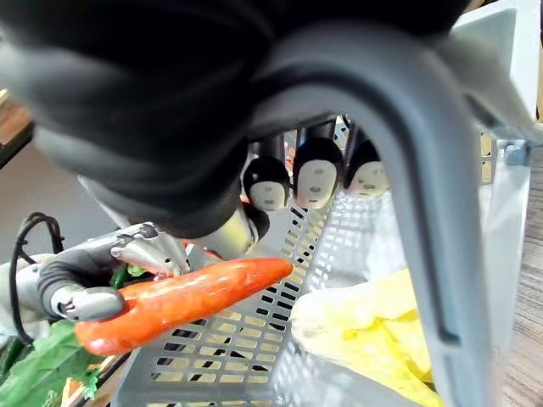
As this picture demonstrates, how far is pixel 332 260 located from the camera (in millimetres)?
364

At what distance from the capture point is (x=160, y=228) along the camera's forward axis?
0.086 metres

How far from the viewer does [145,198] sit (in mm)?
70

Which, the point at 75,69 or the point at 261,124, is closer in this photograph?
the point at 75,69

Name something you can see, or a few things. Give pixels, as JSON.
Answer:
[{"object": "carrot", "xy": [182, 297]}, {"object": "yellow vegetable", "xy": [373, 326]}]

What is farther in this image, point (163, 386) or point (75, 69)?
point (163, 386)

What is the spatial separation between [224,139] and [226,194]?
21 mm

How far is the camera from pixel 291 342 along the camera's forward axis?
33.7 cm

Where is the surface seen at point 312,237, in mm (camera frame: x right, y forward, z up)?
(70, 376, -36)

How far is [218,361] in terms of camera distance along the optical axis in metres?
0.282

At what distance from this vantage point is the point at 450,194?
1.94 inches

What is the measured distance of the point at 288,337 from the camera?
1.124 feet

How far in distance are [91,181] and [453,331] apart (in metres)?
0.097

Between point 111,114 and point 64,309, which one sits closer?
point 111,114

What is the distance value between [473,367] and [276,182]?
83mm

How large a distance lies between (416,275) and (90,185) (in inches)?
3.35

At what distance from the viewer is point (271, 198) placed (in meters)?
0.112

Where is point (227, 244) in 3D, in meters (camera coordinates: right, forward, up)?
(-0.016, 0.106, -0.013)
